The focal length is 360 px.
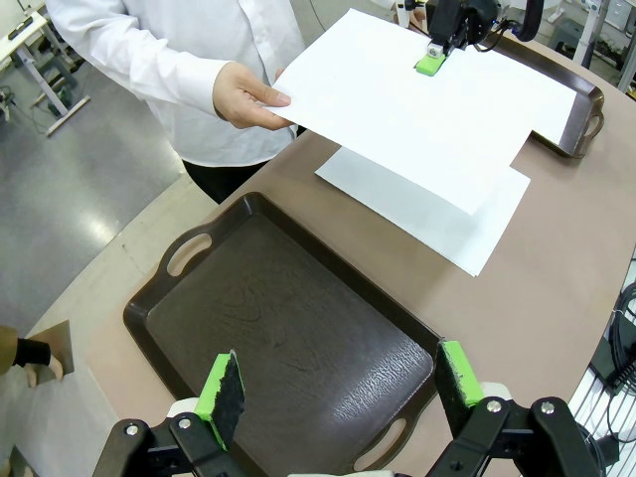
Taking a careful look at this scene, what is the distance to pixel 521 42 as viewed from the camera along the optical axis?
27.68 inches

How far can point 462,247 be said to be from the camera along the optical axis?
48.9 centimetres

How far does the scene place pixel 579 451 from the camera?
0.205 feet

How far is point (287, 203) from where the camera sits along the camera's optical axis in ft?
1.822

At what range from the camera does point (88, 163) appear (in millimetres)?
1866

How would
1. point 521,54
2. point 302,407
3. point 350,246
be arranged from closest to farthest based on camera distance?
point 302,407
point 350,246
point 521,54

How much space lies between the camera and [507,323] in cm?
43.3

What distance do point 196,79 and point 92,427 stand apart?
1454 millimetres

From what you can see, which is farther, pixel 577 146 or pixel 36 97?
pixel 36 97

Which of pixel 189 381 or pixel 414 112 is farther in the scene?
pixel 189 381

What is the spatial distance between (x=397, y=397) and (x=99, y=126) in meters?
2.438

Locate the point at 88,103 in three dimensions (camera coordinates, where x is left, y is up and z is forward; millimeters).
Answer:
(1711, 1043, 2184)

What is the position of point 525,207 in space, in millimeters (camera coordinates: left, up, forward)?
(-330, 57, 507)

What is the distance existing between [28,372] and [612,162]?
2.236m

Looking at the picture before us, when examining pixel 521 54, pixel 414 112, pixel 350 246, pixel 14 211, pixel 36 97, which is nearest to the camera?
pixel 414 112

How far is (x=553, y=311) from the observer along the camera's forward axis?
0.429 m

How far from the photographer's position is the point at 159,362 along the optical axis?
0.443m

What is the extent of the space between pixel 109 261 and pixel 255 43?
1.372 metres

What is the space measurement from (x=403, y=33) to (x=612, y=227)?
0.467 metres

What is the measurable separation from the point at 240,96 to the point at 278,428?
0.399m

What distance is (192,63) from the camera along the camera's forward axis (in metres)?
0.396

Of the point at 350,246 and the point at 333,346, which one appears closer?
the point at 333,346

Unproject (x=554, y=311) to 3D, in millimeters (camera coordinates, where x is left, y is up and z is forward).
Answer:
(-335, -97, 429)
